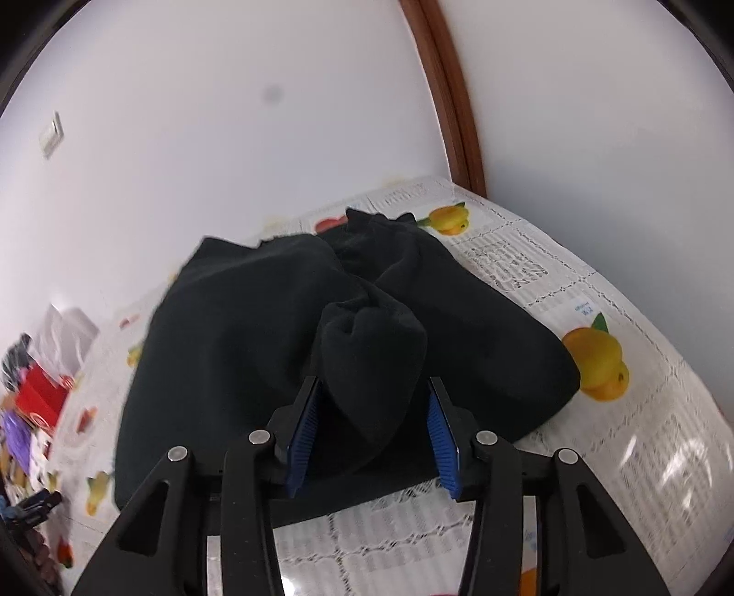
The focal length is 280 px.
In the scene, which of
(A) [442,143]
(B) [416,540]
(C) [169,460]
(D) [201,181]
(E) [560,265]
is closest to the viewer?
(C) [169,460]

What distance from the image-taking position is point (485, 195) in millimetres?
486

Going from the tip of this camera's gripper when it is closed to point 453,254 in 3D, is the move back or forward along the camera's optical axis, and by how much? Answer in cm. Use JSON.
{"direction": "forward", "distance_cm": 14.5}

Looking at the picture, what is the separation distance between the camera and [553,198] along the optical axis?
34.5 centimetres

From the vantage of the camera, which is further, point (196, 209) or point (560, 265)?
point (196, 209)

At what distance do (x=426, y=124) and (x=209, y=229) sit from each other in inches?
17.95

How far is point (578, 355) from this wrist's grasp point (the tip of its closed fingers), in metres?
0.138

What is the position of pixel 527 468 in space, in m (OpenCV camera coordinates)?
(0.044, 0.045, 0.063)

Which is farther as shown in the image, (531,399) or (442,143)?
(442,143)

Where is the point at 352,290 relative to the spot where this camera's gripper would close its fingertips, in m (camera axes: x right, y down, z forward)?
(-0.012, -0.047, 0.018)

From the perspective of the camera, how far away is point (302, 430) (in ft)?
0.263

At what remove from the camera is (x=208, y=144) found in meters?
0.370

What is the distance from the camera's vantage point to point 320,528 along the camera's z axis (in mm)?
121

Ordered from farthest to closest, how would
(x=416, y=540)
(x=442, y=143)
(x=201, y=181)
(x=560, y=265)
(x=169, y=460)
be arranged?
(x=442, y=143)
(x=201, y=181)
(x=560, y=265)
(x=416, y=540)
(x=169, y=460)

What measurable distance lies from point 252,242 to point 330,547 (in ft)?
1.568

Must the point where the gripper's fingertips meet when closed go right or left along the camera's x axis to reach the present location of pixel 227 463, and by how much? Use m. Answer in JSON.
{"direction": "left", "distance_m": 0.040}

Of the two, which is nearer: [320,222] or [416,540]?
[416,540]

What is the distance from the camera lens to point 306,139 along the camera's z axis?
0.415 meters

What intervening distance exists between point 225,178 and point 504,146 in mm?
485

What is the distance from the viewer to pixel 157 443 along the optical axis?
12.0 centimetres

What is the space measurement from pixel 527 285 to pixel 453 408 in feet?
0.555

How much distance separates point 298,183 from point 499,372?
461mm

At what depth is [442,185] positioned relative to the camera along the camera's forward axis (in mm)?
427

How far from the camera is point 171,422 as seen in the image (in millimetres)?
128

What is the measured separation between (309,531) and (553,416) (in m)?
0.154

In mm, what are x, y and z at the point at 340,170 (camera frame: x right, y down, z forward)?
(-59, -250, 463)

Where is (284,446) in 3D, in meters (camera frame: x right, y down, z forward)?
(-0.025, 0.038, 0.070)
